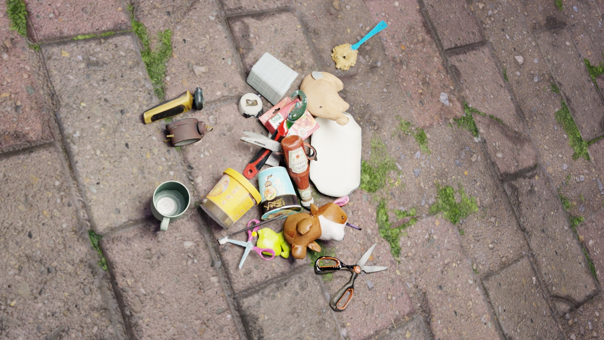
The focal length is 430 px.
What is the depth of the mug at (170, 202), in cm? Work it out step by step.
Edges: (166, 181), (166, 230)
Actual size across the view ≈ 11.7 cm
Size in pixels = 230 - 181 = 49 px
Distance = focal length × actual size / size in pixels = 430 × 11.7 / 49 = 102.7 cm
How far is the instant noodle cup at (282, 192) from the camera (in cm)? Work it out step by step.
Edges: (270, 167), (281, 215)
Actual size across the view ≈ 13.0 cm
Size in pixels = √((281 - 270)² + (215 - 167)²) = 49 px
Distance = focal length × actual size / size in pixels = 430 × 13.0 / 49 = 114.1 cm
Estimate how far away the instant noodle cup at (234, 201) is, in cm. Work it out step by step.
Edges: (248, 180), (211, 217)
Actual size across the view ≈ 13.1 cm
Size in pixels = √((248 - 211)² + (217 - 180)²) = 52 px
Distance = focal length × actual size / size in pixels = 430 × 13.1 / 52 = 108.3 cm
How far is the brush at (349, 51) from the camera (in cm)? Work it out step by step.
Edges: (331, 57), (387, 25)
Actual size across the view ≈ 20.5 cm
Size in pixels = √((387 - 331)² + (57 - 25)²) = 64 px
Distance = focal length × actual size / size in pixels = 430 × 20.5 / 64 = 137.7 cm
